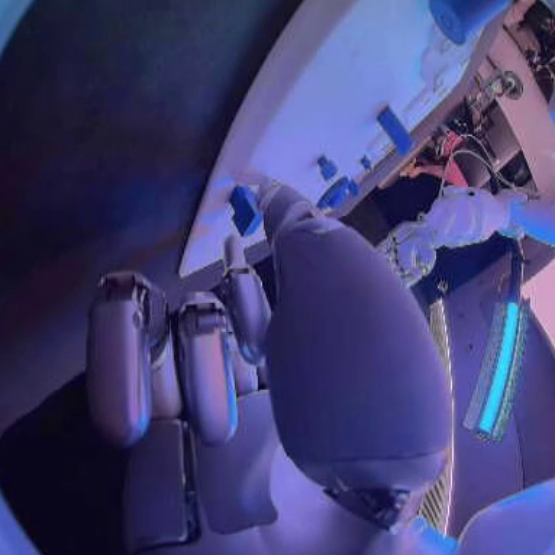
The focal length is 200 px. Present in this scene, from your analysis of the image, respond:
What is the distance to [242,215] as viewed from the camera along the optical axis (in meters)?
0.127

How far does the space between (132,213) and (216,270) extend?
169mm

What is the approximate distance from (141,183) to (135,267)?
0.067 m

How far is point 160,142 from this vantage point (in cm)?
7.0

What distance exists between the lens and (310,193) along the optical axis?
228 millimetres

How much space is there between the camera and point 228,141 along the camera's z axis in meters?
0.093

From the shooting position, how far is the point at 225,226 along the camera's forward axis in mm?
165

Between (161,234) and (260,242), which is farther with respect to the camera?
(260,242)

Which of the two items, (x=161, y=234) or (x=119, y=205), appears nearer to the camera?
(x=119, y=205)

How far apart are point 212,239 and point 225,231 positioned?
0.044ft

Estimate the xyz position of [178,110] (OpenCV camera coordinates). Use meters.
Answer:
(-0.042, -0.055, 0.065)

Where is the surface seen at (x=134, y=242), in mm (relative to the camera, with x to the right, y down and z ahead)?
(-93, -17, 107)

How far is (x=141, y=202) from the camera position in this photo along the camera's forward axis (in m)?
0.088

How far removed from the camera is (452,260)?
1927 millimetres

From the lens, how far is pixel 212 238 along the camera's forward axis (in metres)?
0.166

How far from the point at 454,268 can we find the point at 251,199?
2.957 m

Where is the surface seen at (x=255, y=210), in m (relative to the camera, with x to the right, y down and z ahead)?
(-0.014, -0.034, 0.122)

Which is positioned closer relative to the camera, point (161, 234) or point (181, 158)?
point (181, 158)

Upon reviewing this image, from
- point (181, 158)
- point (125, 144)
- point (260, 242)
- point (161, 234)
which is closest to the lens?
point (125, 144)

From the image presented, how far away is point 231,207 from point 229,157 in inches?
1.94

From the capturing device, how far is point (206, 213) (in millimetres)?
130

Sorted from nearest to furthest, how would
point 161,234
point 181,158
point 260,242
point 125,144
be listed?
point 125,144
point 181,158
point 161,234
point 260,242

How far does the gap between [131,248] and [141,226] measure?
1.7 cm
